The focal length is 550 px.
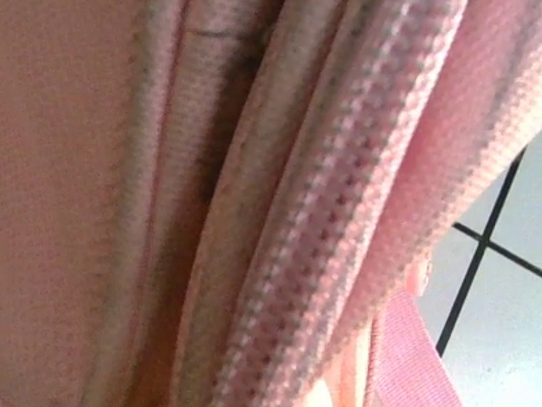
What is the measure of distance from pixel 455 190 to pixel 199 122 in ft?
0.09

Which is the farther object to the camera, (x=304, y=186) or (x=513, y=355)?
(x=513, y=355)

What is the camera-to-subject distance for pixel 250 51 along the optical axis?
6.3 centimetres

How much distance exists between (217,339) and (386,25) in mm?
34

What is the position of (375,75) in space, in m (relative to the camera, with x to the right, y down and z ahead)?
(0.009, -0.012, 0.052)

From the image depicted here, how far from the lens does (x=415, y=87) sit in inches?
2.07

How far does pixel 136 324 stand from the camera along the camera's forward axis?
0.225 ft

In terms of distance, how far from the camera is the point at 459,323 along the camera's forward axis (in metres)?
0.24

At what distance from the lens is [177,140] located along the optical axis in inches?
2.53

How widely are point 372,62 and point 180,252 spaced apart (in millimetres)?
32

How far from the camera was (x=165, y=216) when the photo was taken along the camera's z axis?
6.6cm

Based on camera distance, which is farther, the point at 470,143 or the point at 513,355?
the point at 513,355

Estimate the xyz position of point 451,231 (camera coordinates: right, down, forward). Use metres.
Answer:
(0.083, 0.014, 0.260)

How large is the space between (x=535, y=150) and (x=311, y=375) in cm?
27.7

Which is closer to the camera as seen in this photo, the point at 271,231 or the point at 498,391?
the point at 271,231

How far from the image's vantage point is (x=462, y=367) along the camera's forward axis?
0.23m

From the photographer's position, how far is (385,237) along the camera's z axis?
5.5cm

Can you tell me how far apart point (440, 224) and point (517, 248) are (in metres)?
0.23

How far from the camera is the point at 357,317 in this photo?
0.182 feet

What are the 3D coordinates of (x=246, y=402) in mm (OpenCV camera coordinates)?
(-2, 19, 51)
